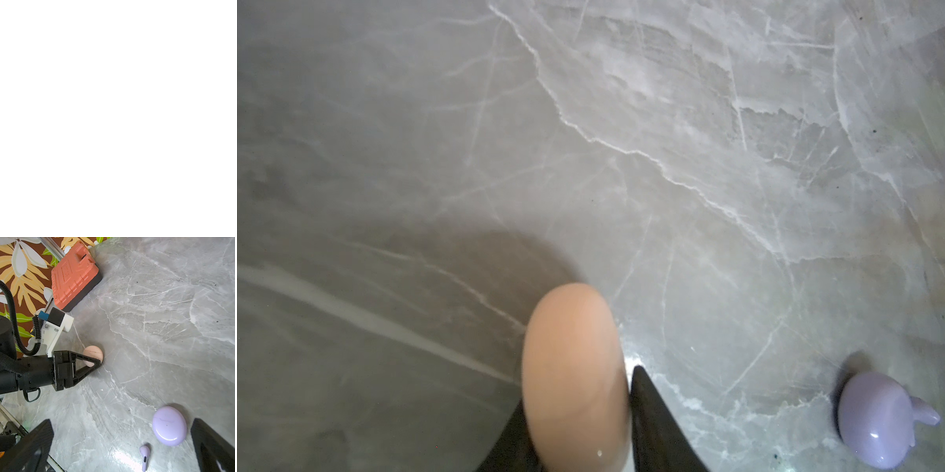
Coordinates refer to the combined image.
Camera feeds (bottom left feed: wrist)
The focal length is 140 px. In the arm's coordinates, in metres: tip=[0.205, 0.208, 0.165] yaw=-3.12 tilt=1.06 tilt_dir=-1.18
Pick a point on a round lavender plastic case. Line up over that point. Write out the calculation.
Round lavender plastic case: at (169, 426)
Going straight down, the gripper lands at: (171, 428)
Offset right in the image ≈ -0.002 m
Offset up in the image ≈ 0.002 m
Image right, in the arm's axes = (cos(yaw), sin(yaw)) = (cos(-3.12), sin(-3.12)) = (-1.000, -0.022)
Image up, in the arm's axes = (-sin(yaw), cos(yaw)) = (0.022, -1.000)
Move = offset right × image right + offset up × image up = -0.002 × (-1.000, -0.022) + 0.002 × (0.022, -1.000) = (0.002, -0.002) m
New position = tip + move = (0.205, 0.208) + (0.002, -0.002) = (0.207, 0.206) m
Length of the move = √(0.002² + (-0.002)²) = 0.003 m
Already lined up (within 0.02 m)? 0.003 < 0.02, so yes
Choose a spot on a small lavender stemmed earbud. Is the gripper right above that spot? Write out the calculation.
Small lavender stemmed earbud: at (144, 456)
Going straight down, the gripper lands at: (171, 428)
Offset right in the image ≈ -0.048 m
Offset up in the image ≈ -0.036 m
Image right, in the arm's axes = (cos(yaw), sin(yaw)) = (cos(-3.12), sin(-3.12)) = (-1.000, -0.022)
Image up, in the arm's axes = (-sin(yaw), cos(yaw)) = (0.022, -1.000)
Move = offset right × image right + offset up × image up = -0.048 × (-1.000, -0.022) + (-0.036) × (0.022, -1.000) = (0.047, 0.037) m
New position = tip + move = (0.205, 0.208) + (0.047, 0.037) = (0.252, 0.245) m
Length of the move = √(0.047² + 0.037²) = 0.060 m
Lined up (within 0.02 m)? 0.060 ≥ 0.02, so no
